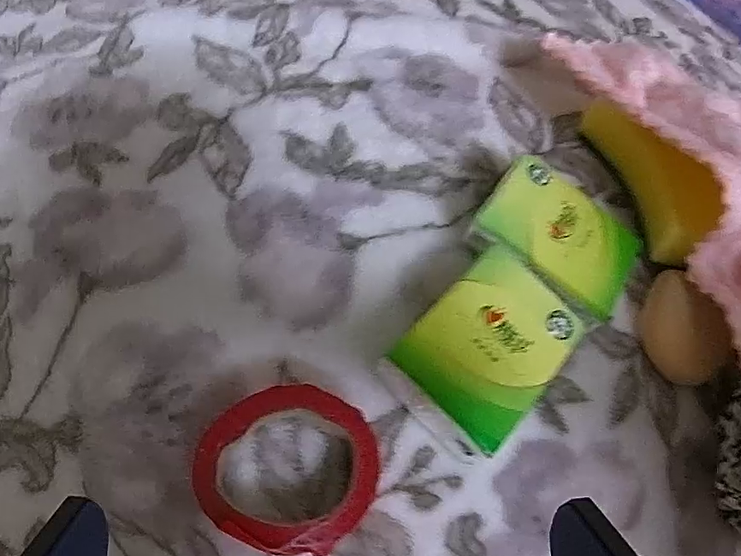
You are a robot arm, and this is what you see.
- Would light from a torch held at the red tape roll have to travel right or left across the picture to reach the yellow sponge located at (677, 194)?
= right
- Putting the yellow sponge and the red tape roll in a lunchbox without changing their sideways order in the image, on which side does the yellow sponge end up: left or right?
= right
